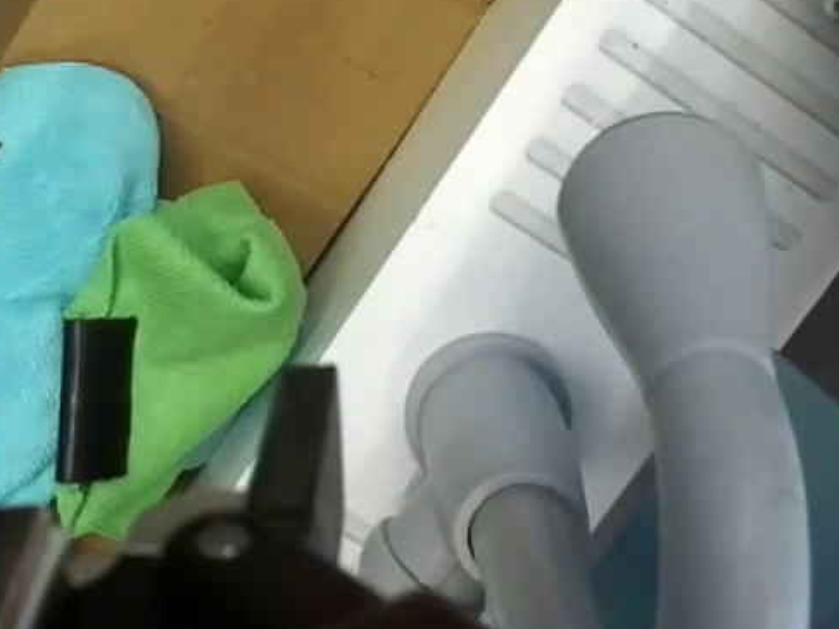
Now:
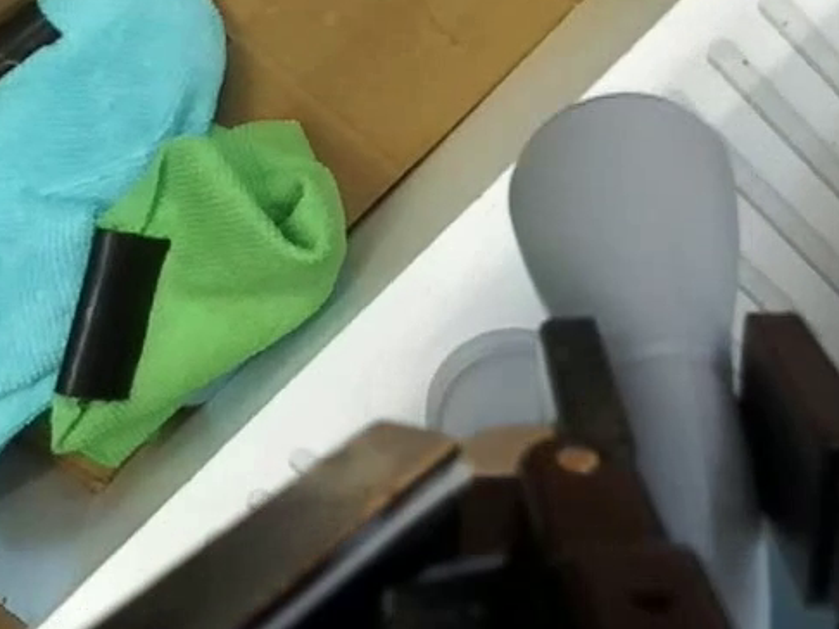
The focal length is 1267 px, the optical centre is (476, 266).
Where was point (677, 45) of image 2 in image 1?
[572, 41]
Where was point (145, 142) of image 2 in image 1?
[96, 230]
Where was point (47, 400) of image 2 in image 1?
[50, 490]
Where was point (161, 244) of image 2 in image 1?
[128, 323]
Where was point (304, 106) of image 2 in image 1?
[243, 164]
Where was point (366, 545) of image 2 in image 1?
on the gripper
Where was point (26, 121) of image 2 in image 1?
out of view
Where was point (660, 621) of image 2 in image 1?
on the gripper
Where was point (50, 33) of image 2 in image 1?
out of view
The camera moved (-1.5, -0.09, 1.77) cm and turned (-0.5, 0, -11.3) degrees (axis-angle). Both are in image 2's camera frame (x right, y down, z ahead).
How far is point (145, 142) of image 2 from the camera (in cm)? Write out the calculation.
Same point in image 1: (96, 230)
Lens distortion: small
With the camera's turn undone = (96, 230) rotated by (0.5, 0, 11.3) degrees = (111, 145)
Disparity in x = 111 - 145 = -34 px
Pixels from centre = 111 - 476 = -365 px
Depth = (focal length * move right - pixels from centre * move ahead) / disparity = (1267 * (-1.5) - (-365) * 1.77) / (-34) = (-1900.5 - (-646.05)) / (-34) = -1254.45 / (-34) = 36.9 cm
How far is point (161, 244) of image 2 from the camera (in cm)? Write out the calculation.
Same point in image 1: (128, 323)
Lens distortion: small
With the camera's turn undone = (128, 323) rotated by (0.5, 0, 11.3) degrees = (125, 243)
Disparity in x = 125 - 161 = -36 px
Pixels from centre = 125 - 476 = -351 px
Depth = (focal length * move right - pixels from centre * move ahead) / disparity = (1267 * (-1.5) - (-351) * 1.77) / (-36) = (-1900.5 - (-621.27)) / (-36) = -1279.23 / (-36) = 35.5 cm
